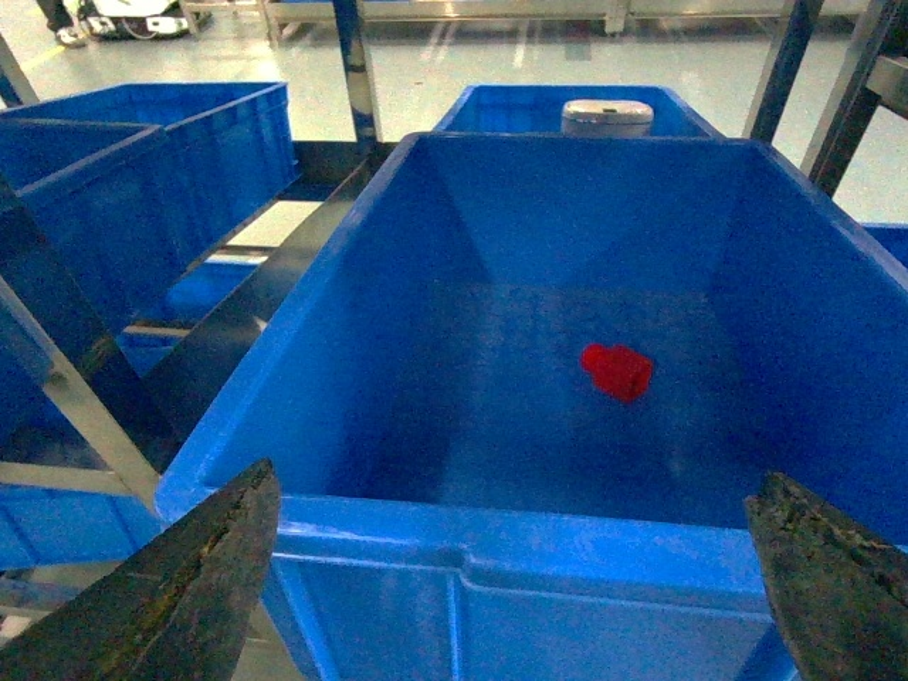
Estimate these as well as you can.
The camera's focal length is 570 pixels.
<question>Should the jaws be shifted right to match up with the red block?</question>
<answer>Yes</answer>
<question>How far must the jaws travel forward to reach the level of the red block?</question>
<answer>0.335 m</answer>
